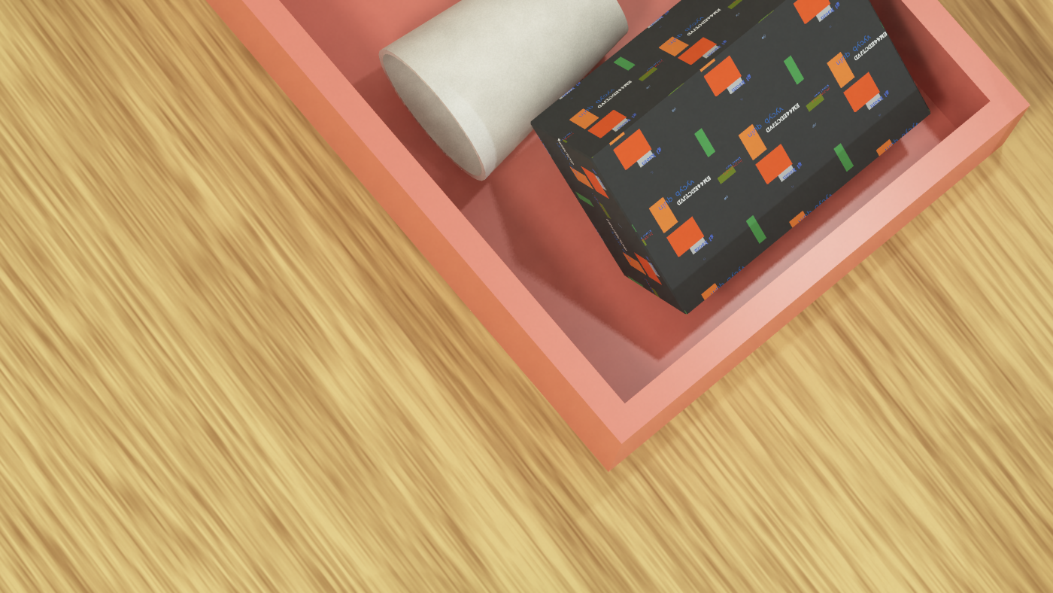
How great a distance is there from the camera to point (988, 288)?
80.65 inches

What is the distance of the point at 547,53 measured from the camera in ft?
6.514

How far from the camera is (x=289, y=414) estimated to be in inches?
79.24

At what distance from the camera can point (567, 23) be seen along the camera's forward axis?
198.9cm

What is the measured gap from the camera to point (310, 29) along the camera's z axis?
2.053m

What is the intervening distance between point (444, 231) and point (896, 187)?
217 millimetres

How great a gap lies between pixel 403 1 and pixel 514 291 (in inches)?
7.30

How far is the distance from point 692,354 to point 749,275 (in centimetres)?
9.8

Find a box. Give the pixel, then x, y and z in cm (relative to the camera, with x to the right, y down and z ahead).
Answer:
(726, 132), at (9.5, -7.8, 196.2)

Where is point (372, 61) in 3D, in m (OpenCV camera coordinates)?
(-0.076, -0.117, 2.051)

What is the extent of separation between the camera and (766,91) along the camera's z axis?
6.445ft

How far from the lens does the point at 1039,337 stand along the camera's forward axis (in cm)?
204.5

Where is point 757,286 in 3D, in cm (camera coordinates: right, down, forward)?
(11.4, -0.5, 203.8)

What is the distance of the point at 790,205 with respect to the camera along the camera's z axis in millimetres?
1992

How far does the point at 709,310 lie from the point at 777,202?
7.6 cm
